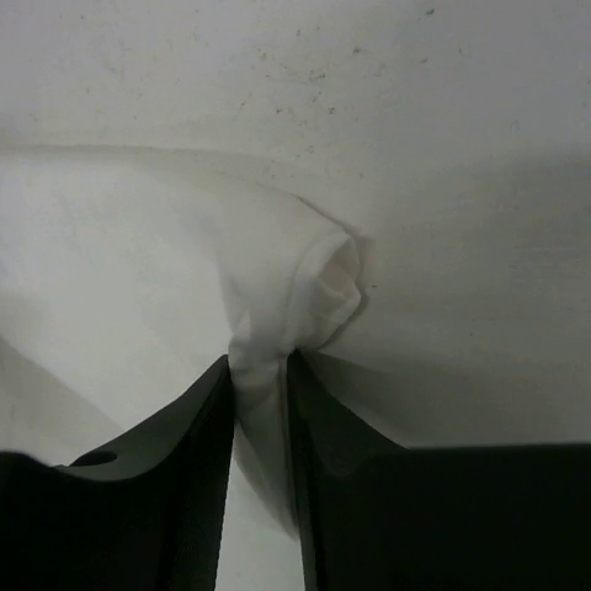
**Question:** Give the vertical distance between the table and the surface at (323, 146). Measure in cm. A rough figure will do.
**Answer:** 0

